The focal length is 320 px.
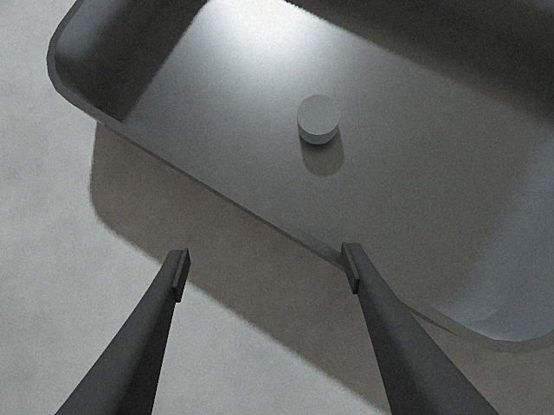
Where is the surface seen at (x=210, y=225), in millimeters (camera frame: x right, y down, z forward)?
(-43, 11, 210)

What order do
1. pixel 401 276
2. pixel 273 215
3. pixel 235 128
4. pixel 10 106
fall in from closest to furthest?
pixel 273 215, pixel 401 276, pixel 235 128, pixel 10 106

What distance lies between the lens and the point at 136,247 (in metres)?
0.212

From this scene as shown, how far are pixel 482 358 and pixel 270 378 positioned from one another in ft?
0.396

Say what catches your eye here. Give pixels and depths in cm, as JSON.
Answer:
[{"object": "cap", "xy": [318, 118], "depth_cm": 19.6}, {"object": "tray", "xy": [397, 150], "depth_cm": 20.4}]

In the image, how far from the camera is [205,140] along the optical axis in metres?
0.217

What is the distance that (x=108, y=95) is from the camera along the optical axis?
0.754 feet

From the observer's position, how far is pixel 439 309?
0.610 ft

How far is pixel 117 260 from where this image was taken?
21.2 cm

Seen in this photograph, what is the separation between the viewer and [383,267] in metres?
0.193

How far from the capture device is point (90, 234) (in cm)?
21.6

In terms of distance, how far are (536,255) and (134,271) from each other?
239 mm

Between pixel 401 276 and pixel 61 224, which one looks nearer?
pixel 401 276

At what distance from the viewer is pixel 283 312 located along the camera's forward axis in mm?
197

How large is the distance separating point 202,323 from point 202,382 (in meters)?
0.034

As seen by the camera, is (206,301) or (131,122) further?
(131,122)

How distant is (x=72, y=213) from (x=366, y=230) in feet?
0.640

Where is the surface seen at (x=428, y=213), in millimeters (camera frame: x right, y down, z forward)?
(91, 4, 196)
